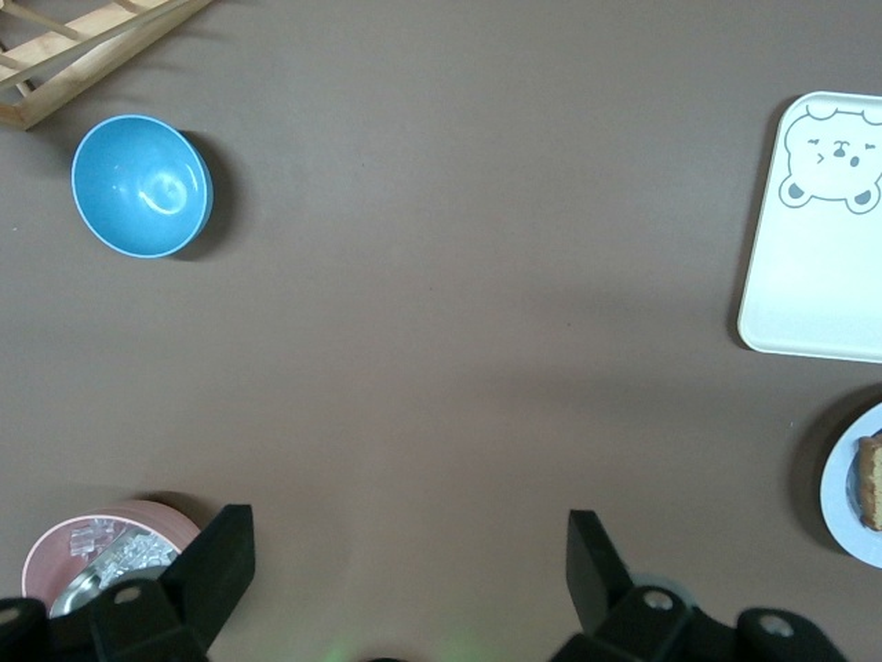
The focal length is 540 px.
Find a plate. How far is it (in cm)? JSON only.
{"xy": [813, 302], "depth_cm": 57.5}
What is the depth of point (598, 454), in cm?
62.0
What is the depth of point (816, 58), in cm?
52.9
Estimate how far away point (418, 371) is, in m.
0.60
